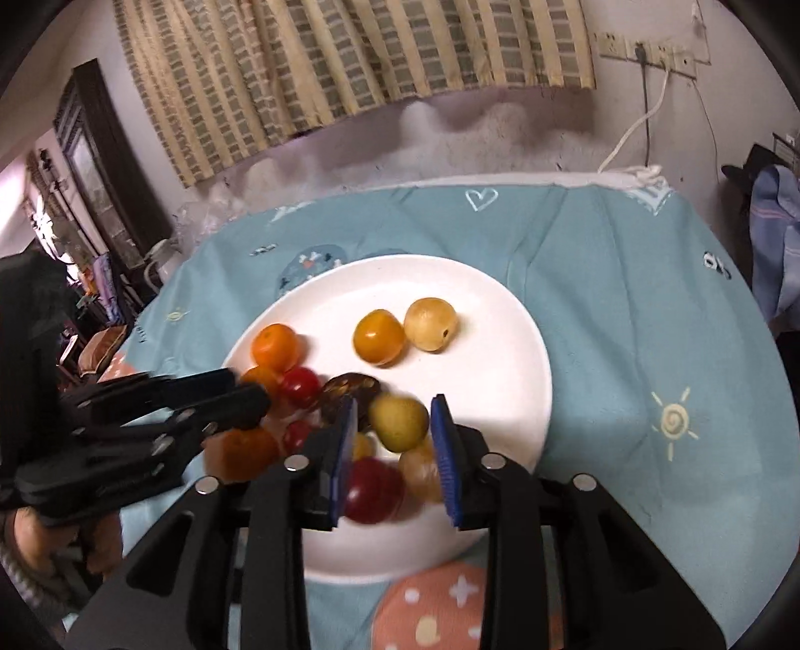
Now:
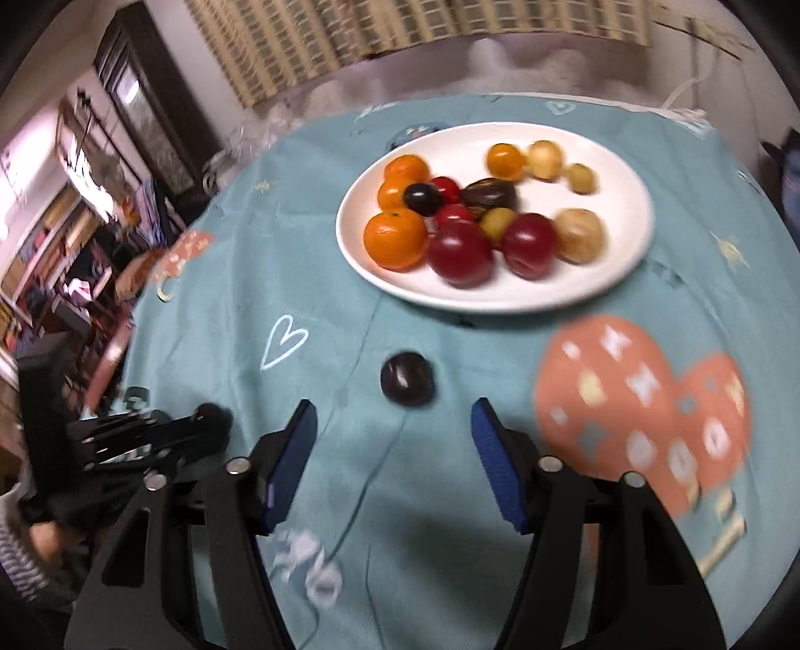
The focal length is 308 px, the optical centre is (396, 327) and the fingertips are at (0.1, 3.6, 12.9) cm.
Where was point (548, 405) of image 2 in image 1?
[383, 641]
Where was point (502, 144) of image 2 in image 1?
[376, 313]
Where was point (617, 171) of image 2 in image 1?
[520, 330]
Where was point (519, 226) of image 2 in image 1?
[351, 481]
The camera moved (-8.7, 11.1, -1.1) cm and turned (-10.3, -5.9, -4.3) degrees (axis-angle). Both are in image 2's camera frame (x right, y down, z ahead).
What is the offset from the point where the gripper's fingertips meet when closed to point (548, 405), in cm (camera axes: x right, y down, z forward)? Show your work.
In image 1: (383, 641)
Lens distortion: too large to triangulate
Depth: about 14.3 cm
Right of the camera: about 7.9 cm
Down from the camera: about 4.1 cm
Offset = (right, down, depth) - fingertips = (7.9, 4.1, 14.3) - (0.1, 3.6, 12.9) = (7.8, 0.5, 1.4) cm
If I closed now, would that point be between the fingertips? no
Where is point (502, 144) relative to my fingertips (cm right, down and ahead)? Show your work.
In image 1: (376, 313)
Lens distortion: too large to triangulate
Depth: about 22.2 cm
Right of the camera: about 9.2 cm
Down from the camera: about -15.9 cm
Offset = (right, down, depth) - fingertips = (9.2, -15.9, 22.2) - (0.1, 3.6, 12.9) = (9.1, -19.5, 9.3) cm
If I closed now, would that point be between the fingertips? no
